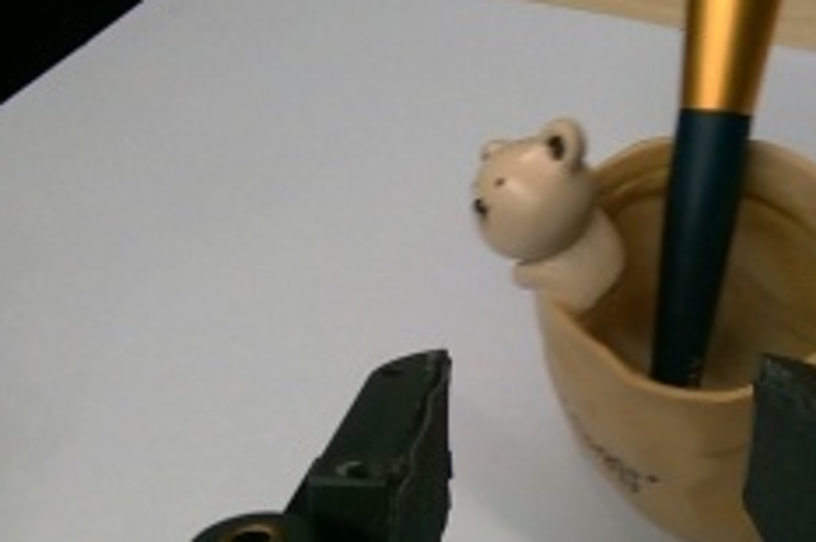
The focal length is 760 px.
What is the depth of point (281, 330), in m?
0.29
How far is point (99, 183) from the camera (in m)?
0.41
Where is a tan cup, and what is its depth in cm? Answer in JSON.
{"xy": [810, 264], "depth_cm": 18.1}
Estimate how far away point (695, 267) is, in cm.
16.8
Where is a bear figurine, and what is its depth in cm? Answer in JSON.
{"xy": [544, 222], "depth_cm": 15.3}
